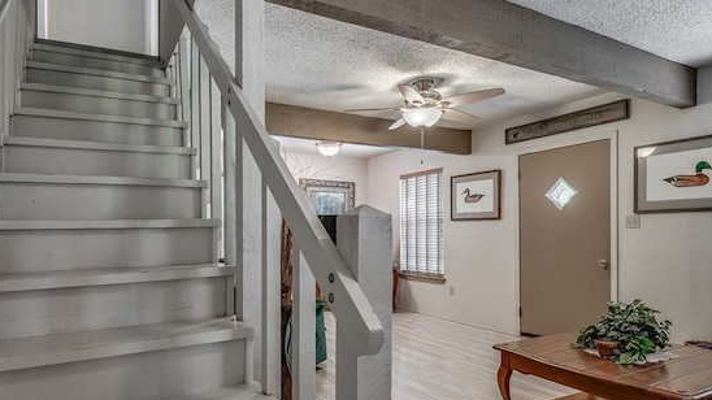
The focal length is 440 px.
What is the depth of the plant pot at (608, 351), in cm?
242.0
